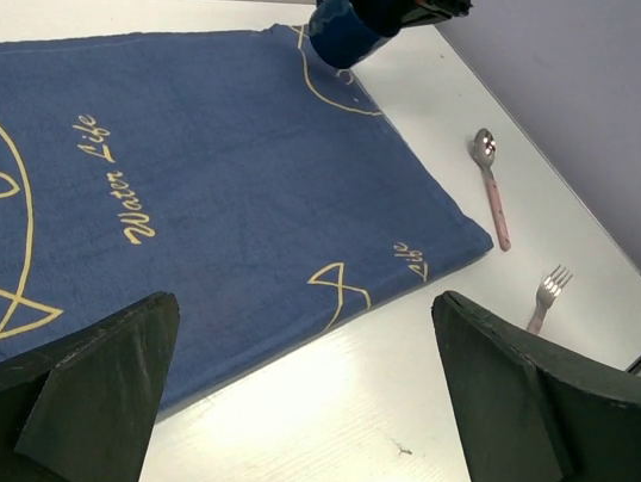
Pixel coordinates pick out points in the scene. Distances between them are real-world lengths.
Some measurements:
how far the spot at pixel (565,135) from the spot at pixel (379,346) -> 58.1 centimetres.
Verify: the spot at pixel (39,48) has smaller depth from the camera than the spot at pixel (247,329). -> No.
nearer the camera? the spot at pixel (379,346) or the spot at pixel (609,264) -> The spot at pixel (379,346).
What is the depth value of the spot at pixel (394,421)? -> 41.9 centimetres.
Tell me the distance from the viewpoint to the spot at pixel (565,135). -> 80.3 centimetres.
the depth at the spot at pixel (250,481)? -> 34.8 centimetres.
